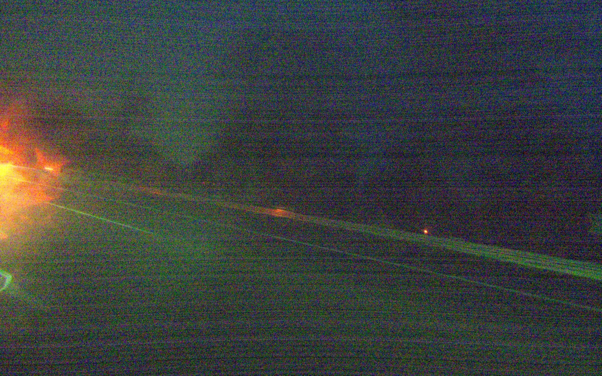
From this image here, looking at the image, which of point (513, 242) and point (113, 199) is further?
point (113, 199)

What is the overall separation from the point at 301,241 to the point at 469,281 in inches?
203

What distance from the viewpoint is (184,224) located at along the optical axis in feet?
34.8

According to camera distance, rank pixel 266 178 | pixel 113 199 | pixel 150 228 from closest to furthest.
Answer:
1. pixel 150 228
2. pixel 113 199
3. pixel 266 178

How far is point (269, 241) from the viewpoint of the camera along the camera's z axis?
375 inches

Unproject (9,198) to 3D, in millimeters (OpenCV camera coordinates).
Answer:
(-9601, 57, 10132)

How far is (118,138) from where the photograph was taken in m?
46.0

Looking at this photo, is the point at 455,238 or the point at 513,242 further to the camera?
the point at 455,238

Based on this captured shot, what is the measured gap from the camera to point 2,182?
1013cm

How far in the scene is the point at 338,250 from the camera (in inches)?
379

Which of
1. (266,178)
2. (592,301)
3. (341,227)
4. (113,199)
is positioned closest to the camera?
(592,301)

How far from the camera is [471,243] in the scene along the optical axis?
428 inches

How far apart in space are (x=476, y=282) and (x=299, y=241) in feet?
17.2

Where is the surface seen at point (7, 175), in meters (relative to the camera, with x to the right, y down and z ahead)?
(-9.74, -0.67, 10.22)

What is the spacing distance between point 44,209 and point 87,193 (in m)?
8.88

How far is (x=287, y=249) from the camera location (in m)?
8.79

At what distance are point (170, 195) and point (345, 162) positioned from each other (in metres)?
13.0

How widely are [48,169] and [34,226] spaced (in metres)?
27.0

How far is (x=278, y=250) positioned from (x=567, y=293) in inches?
292

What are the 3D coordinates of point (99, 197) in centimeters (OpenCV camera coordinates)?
(-1129, 5, 1719)

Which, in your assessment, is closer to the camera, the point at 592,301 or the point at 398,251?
the point at 592,301

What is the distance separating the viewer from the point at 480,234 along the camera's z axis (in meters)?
10.8

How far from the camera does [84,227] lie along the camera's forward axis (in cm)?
785
